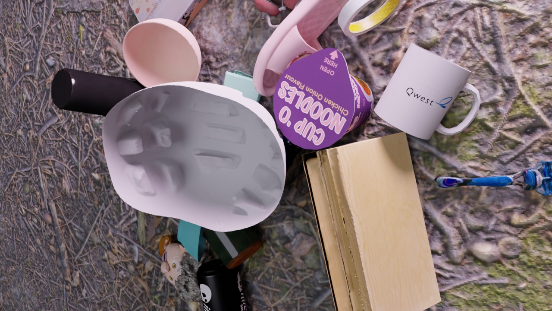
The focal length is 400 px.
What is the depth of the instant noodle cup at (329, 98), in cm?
56.8
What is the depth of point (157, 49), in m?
0.726
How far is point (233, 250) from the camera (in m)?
0.710
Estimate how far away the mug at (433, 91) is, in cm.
51.9
